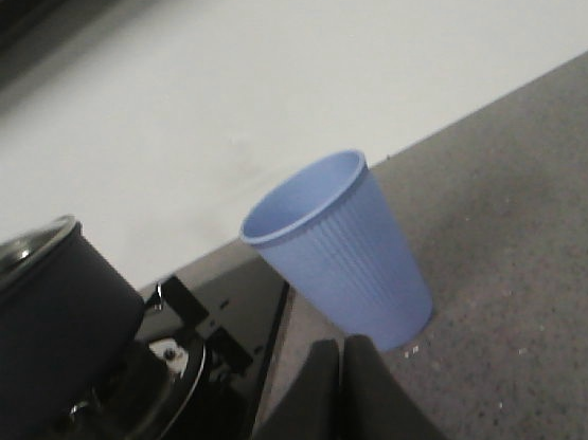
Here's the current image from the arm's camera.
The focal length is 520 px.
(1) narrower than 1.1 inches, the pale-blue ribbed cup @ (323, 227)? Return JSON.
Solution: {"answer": false}
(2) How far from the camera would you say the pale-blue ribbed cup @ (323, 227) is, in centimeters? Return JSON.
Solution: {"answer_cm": 25.5}
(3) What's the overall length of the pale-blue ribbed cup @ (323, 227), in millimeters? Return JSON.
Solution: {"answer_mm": 114}
